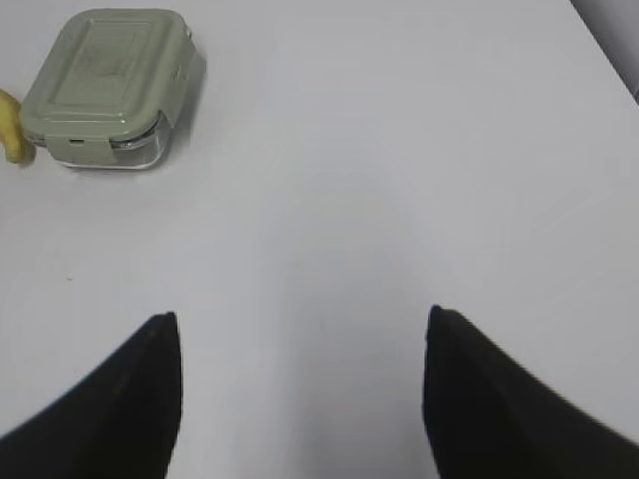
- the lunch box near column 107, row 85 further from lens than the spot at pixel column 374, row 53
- No
